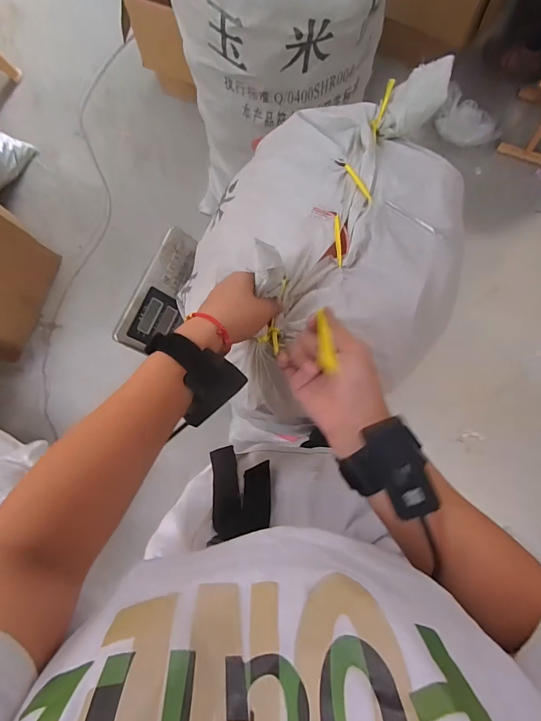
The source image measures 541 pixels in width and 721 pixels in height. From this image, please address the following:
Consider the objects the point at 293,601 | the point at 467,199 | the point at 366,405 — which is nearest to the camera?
the point at 293,601

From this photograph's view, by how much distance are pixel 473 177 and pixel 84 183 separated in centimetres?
159.4

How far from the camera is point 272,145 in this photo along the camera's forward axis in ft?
1.73

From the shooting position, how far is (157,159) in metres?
1.47

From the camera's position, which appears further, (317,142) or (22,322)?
(22,322)

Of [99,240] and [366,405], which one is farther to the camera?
[99,240]

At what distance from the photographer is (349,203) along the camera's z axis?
0.45 metres

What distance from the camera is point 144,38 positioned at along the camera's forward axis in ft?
4.21

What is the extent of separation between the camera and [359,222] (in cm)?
42.6

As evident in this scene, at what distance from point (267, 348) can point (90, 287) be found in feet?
4.03

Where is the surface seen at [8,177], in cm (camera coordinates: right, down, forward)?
(-104.2, -72.9, 147.4)

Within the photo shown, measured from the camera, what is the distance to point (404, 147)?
0.47 metres

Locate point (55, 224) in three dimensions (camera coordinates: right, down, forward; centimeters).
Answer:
(-89.5, -56.7, 154.3)

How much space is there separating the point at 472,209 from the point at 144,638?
1.84m

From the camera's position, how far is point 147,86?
4.794 feet

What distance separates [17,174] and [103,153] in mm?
350

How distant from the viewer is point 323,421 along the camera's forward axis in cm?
32.5

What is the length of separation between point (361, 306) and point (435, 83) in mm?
278

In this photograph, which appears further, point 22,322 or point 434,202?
point 22,322

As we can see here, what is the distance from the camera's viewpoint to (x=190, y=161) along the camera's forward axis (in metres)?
1.43

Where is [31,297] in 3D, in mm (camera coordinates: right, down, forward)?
(-881, -234, 1370)

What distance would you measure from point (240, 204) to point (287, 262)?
147 mm

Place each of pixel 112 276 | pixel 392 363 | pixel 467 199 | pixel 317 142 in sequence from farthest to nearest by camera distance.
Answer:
pixel 467 199 → pixel 112 276 → pixel 317 142 → pixel 392 363
